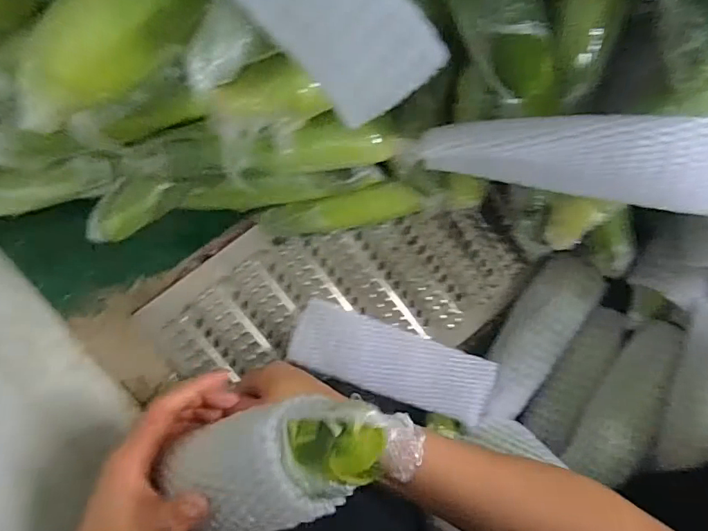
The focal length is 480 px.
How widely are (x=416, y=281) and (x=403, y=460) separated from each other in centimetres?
31.5

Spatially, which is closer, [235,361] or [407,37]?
[407,37]

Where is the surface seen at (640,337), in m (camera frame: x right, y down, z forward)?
(0.294, 0.074, 0.462)

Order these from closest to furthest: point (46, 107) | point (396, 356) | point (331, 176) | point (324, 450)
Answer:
point (324, 450), point (46, 107), point (331, 176), point (396, 356)

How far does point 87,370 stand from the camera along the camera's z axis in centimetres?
51.8

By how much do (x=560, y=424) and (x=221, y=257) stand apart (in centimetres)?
40.3

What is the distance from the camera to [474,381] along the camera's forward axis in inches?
19.35

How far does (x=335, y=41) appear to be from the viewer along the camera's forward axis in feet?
0.786

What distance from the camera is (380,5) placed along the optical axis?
0.736 feet

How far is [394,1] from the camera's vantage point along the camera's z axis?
224mm

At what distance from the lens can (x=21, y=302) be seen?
49.6 cm

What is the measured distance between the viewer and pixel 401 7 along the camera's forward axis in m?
0.225

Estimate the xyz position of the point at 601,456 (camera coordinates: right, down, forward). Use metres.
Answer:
(0.244, 0.189, 0.446)

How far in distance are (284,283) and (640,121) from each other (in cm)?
36.6

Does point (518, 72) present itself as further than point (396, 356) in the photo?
No

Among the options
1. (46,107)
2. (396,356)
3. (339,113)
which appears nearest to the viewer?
(339,113)

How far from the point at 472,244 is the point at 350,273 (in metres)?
0.144

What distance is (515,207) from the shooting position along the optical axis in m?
0.474

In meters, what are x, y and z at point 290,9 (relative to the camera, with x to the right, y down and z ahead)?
(-0.030, -0.123, 0.239)

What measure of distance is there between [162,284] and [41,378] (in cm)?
13.5

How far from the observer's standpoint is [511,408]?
0.500 metres

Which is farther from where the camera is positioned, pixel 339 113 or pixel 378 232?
pixel 378 232

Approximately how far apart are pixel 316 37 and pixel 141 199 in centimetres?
24.3
